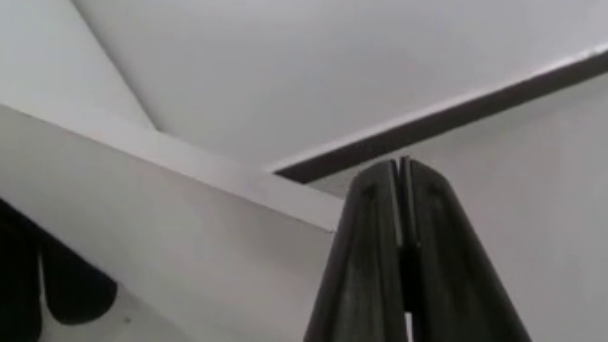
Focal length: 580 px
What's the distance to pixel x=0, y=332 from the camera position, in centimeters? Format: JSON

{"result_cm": 64.5}

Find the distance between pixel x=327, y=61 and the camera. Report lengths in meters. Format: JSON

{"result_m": 0.764}

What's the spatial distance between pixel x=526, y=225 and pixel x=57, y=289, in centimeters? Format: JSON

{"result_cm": 74.1}

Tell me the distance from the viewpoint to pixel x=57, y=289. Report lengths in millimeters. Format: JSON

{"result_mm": 670}

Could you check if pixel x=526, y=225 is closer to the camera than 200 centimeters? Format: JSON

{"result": true}

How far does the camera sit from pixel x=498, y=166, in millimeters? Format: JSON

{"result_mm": 1048}

